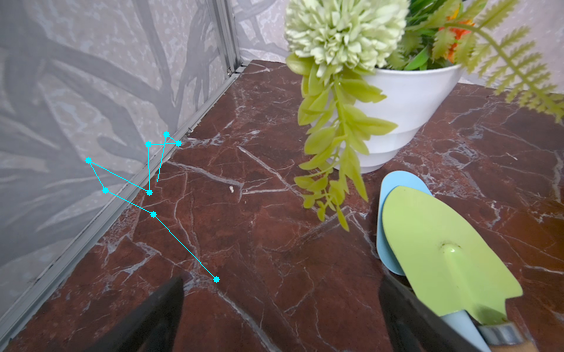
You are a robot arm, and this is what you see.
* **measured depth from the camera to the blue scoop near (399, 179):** 19.2 cm
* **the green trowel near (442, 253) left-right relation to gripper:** right
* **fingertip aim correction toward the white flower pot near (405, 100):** 8.5 cm to the right, then 7.0 cm up
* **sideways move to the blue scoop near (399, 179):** 11.7 cm to the right
